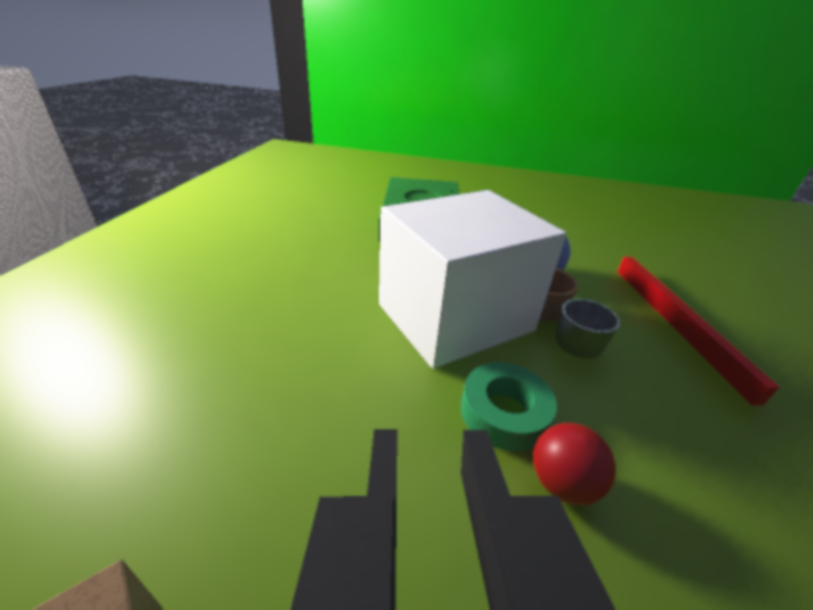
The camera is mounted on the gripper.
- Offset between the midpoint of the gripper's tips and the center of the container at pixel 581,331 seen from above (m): 0.23
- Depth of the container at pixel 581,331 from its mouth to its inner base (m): 0.03
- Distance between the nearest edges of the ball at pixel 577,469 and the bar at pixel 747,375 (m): 0.15
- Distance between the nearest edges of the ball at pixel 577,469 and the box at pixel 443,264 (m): 0.09
